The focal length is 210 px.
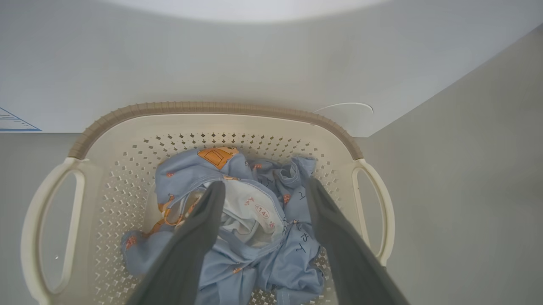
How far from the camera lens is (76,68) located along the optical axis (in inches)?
6.38

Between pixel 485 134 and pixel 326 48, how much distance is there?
1.909 ft

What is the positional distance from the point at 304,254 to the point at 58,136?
14.46 inches

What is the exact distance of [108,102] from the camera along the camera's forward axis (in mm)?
212

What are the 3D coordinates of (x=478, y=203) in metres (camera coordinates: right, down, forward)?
(0.434, 0.116, 0.418)

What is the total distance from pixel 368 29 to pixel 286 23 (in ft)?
0.206

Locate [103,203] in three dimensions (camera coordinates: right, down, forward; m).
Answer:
(-0.163, 0.054, 0.201)

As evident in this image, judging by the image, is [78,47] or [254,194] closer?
[78,47]

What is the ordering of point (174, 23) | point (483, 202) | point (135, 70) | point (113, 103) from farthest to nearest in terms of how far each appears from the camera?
1. point (483, 202)
2. point (113, 103)
3. point (135, 70)
4. point (174, 23)

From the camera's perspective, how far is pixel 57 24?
12.2cm

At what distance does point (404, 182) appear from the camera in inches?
15.48

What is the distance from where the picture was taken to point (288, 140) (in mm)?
267

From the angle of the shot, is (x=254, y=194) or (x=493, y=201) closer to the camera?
(x=254, y=194)

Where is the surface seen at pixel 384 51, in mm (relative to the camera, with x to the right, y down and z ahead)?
(98, -82, 177)

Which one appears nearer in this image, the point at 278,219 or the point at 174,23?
the point at 174,23

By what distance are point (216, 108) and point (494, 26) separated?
248mm

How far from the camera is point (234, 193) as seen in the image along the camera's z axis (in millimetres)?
241

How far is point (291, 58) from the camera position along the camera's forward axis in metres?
0.176

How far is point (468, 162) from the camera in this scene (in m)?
0.447

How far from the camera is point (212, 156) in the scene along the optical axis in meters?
0.251

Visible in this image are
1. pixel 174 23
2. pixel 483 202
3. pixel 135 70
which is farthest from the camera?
pixel 483 202

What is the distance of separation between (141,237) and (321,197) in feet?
0.801

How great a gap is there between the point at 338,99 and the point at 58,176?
0.902 feet
